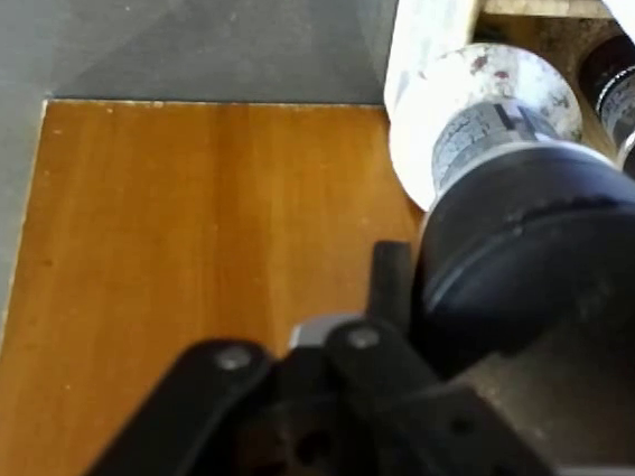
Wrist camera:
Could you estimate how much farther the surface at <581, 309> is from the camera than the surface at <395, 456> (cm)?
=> approx. 2.6 centimetres
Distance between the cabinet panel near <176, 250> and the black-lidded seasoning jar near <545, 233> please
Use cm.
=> approx. 23.9 centimetres
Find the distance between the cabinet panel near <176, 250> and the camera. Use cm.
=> approx. 34.3 centimetres
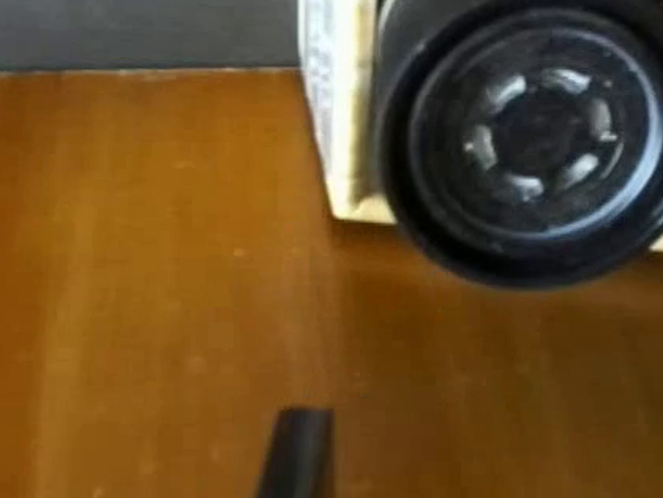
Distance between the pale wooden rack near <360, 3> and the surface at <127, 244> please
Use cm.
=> approx. 8.4 centimetres
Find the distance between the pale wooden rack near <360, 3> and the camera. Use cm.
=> approx. 26.1 centimetres
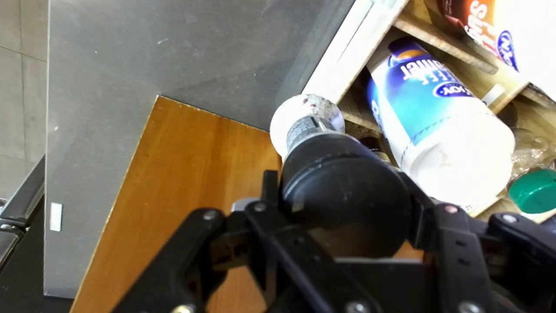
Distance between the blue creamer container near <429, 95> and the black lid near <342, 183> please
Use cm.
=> approx. 16.0 centimetres
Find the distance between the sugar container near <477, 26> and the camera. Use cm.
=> approx. 24.7 centimetres
